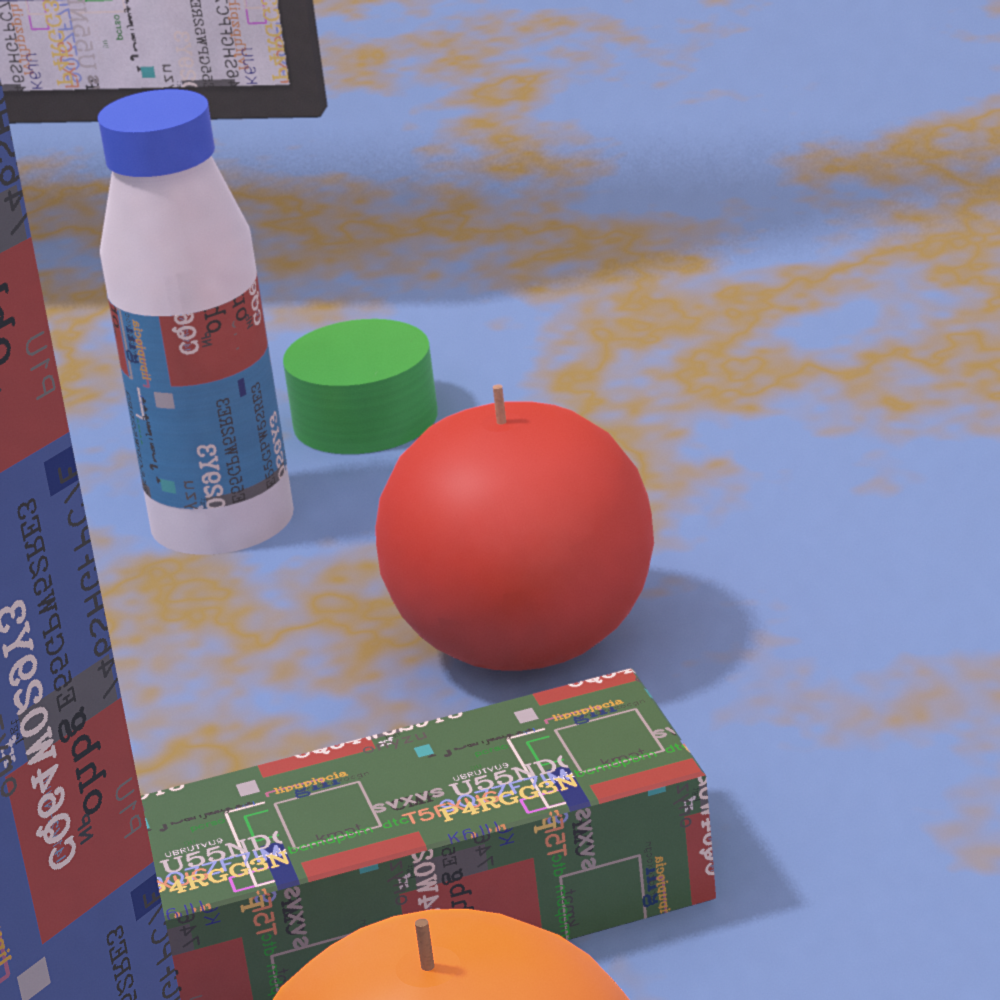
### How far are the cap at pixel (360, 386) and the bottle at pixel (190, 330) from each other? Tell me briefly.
Around 3.2 inches, point to point.

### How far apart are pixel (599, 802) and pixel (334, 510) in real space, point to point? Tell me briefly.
I get 8.8 inches.

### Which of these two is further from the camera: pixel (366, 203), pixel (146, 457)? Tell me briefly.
Pixel (366, 203) sits farther back.

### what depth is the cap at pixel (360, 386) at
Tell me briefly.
It's about 34.6 inches away.

